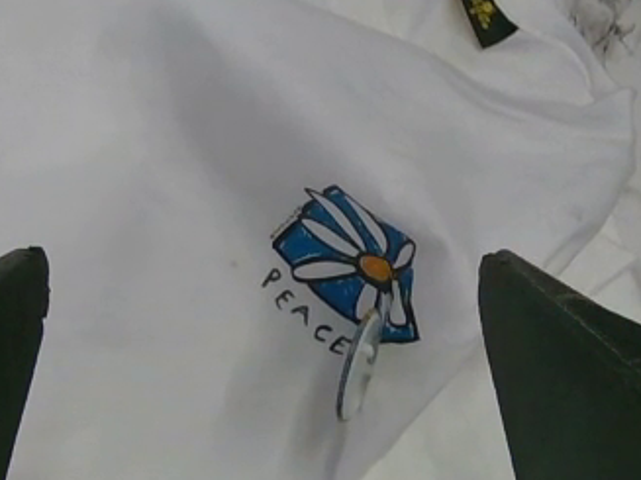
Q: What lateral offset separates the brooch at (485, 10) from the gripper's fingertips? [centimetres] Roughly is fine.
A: right 10
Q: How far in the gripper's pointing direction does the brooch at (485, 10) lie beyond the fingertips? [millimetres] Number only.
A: 230
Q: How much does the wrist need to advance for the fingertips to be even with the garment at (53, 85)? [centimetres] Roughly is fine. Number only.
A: 16
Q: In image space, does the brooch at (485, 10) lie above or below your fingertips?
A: above
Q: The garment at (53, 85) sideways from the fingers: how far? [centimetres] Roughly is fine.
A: left 10
